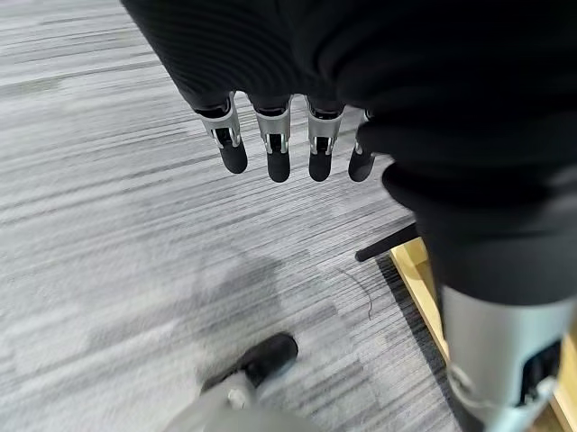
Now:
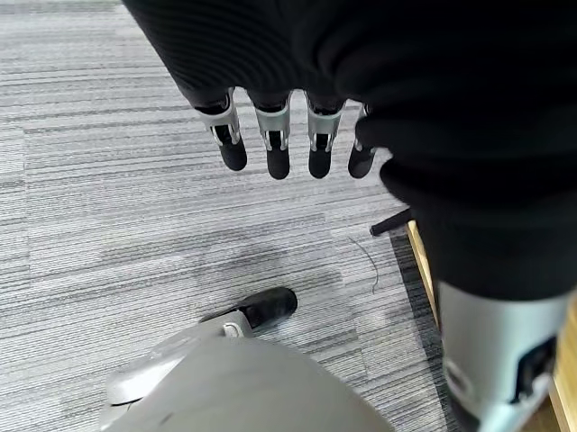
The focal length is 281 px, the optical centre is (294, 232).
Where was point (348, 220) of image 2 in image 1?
[332, 250]
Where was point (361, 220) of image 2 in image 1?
[344, 248]
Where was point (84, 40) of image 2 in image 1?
[34, 120]
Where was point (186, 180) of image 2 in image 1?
[164, 245]
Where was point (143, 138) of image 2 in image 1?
[113, 209]
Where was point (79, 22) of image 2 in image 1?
[26, 101]
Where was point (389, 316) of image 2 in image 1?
[389, 339]
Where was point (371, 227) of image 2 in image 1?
[356, 253]
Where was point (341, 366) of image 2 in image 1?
[351, 401]
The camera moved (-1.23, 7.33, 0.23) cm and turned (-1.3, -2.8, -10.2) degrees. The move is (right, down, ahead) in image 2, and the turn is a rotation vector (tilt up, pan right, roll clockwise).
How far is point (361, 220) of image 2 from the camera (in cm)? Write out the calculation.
Match in image 1: (344, 248)
Lens distortion: small
Corrected for the turn = (344, 248) rotated by (1.3, 2.8, 10.2) degrees = (355, 252)
Parallax in y = 252 − 220 = 32 px
Pixels from centre = 252 − 232 = 20 px
Depth = (focal length × move down − pixels from centre × move ahead) / parallax = (281 × 7.33 − 20 × 0.23) / 32 = (2059.73 − 4.6) / 32 = 2055.13 / 32 = 64.2 cm
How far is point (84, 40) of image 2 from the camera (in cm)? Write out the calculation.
Match in image 1: (34, 120)
Lens distortion: small
Corrected for the turn = (34, 120) rotated by (1.3, 2.8, 10.2) degrees = (79, 75)
Parallax in y = 75 − 40 = 35 px
Pixels from centre = 75 − 232 = -157 px
Depth = (focal length × move down − pixels from centre × move ahead) / parallax = (281 × 7.33 − (-157) × 0.23) / 35 = (2059.73 − (-36.11)) / 35 = 2095.84 / 35 = 59.9 cm
